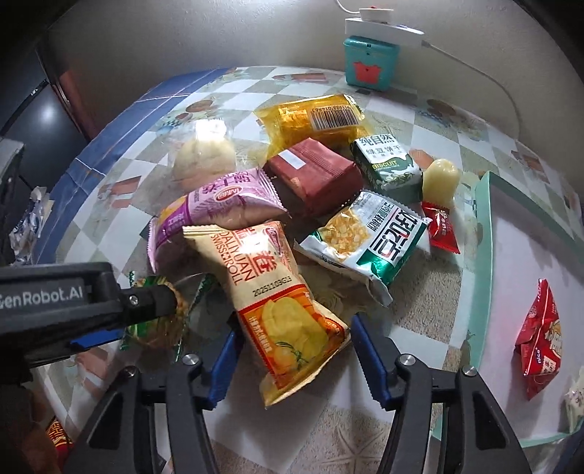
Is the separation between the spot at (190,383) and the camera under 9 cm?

yes

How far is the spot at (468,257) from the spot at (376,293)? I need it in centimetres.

10.1

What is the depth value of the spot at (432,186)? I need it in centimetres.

15.2

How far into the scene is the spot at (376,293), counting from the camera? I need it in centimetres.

12.2

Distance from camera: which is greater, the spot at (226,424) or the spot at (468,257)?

spot at (468,257)

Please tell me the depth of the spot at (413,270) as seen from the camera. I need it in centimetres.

14.6

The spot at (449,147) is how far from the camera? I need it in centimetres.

20.3

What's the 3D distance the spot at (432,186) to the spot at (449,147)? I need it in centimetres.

12.0

